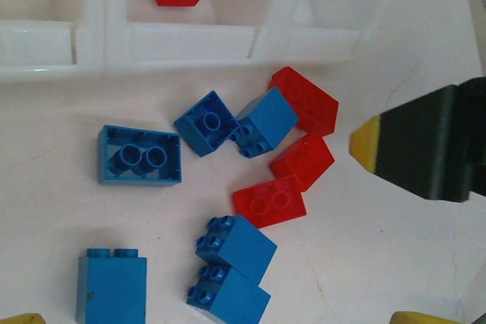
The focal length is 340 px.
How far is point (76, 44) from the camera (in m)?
0.17
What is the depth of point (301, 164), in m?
0.27
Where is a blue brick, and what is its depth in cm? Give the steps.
Location: (234, 243)
Edges: (207, 231), (269, 261)
Size in the image = √((269 − 207)² + (261 − 231)²) = 69 px
Real size ≈ 4.7 cm
Distance = focal length × real size / size in the image = 340 × 4.7 / 69 = 23.2 cm
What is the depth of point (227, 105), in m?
0.27
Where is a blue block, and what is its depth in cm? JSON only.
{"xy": [110, 282], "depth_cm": 17.7}
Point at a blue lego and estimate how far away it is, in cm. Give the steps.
Location: (207, 124)
Edges: (186, 142), (227, 108)
Size in the image = √((227 − 186)² + (142 − 108)²) = 53 px
Real size ≈ 3.7 cm
Distance = focal length × real size / size in the image = 340 × 3.7 / 53 = 23.7 cm
